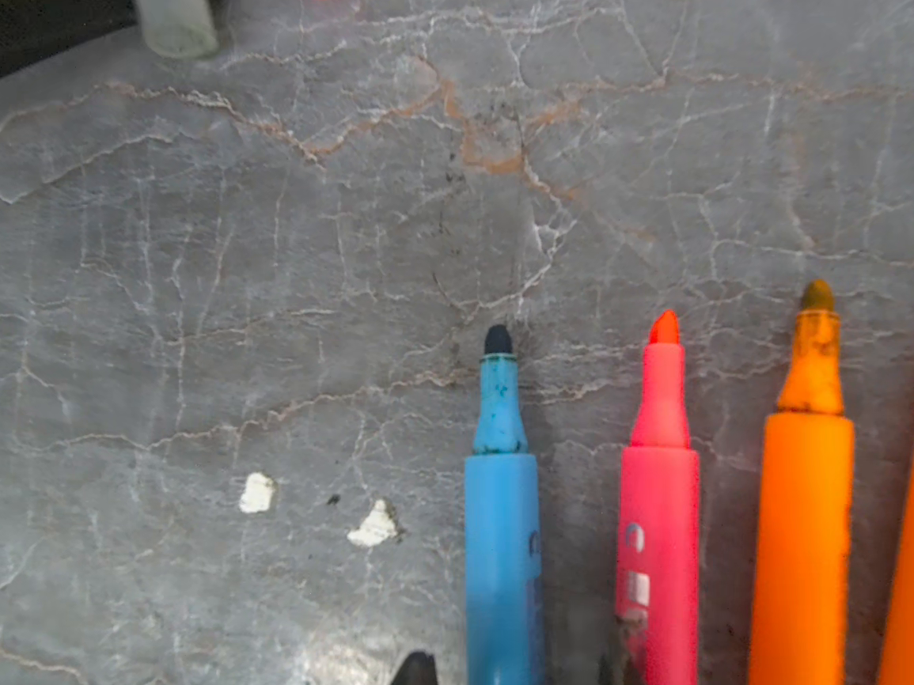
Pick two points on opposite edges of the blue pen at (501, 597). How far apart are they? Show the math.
Real size ≈ 1.4 cm
Endpoints: (466, 598), (541, 597)
Size in the image = √((541 - 466)² + (598 - 597)²) = 75 px
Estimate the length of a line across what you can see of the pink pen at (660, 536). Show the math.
Real size ≈ 1.4 cm
Endpoints: (619, 536), (697, 537)
Size in the image = √((697 - 619)² + (537 - 536)²) = 78 px
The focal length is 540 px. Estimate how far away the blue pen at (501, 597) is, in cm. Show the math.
Depth = focal length · real size / size in the image = 540 · 1.4 / 75 = 10.1 cm
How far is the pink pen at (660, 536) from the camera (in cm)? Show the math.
Depth = focal length · real size / size in the image = 540 · 1.4 / 78 = 9.7 cm
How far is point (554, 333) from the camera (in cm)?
12.0
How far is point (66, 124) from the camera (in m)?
0.149
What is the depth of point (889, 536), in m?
0.106
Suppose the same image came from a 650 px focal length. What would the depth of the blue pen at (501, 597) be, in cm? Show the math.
Depth = focal length · real size / size in the image = 650 · 1.4 / 75 = 12.1 cm
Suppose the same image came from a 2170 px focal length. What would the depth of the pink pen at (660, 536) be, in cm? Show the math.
Depth = focal length · real size / size in the image = 2170 · 1.4 / 78 = 38.9 cm
